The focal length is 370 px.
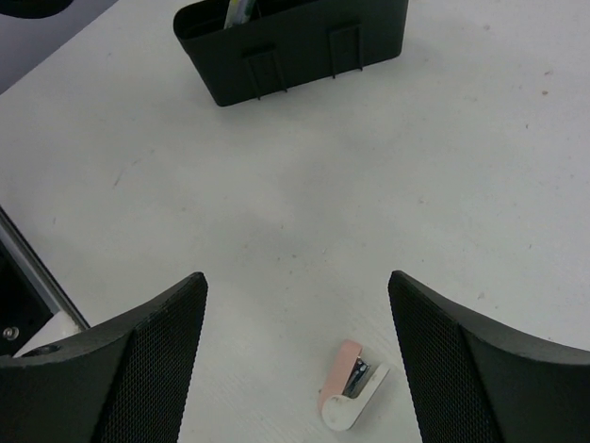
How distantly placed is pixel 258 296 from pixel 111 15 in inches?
19.27

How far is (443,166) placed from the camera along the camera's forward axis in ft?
1.212

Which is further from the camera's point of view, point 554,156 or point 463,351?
point 554,156

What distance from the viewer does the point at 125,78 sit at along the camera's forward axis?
0.496m

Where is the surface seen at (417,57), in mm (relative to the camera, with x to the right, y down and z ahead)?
(142, -190, 428)

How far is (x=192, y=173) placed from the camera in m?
0.418

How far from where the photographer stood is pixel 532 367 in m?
0.061

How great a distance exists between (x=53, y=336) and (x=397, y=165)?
0.382 metres

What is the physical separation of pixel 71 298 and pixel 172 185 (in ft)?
0.515

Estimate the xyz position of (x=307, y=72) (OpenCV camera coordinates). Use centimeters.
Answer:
(1.5, -17.0, 42.4)

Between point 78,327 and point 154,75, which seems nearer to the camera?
point 78,327

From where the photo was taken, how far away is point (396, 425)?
28.9 centimetres

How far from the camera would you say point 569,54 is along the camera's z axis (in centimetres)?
39.5

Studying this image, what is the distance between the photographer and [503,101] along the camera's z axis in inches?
15.21

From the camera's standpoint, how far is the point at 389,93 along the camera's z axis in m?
0.415

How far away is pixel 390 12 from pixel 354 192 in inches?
7.37

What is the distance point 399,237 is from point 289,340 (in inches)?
5.47

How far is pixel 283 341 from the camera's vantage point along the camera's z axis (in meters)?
0.330

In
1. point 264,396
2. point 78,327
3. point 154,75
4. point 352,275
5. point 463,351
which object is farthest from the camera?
point 154,75

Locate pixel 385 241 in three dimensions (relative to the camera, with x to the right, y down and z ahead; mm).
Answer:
(85, 19, 350)

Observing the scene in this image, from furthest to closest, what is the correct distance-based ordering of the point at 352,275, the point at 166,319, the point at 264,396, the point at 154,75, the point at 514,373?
the point at 154,75, the point at 352,275, the point at 264,396, the point at 166,319, the point at 514,373

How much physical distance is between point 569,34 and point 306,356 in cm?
44.7

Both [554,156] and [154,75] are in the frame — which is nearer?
[554,156]
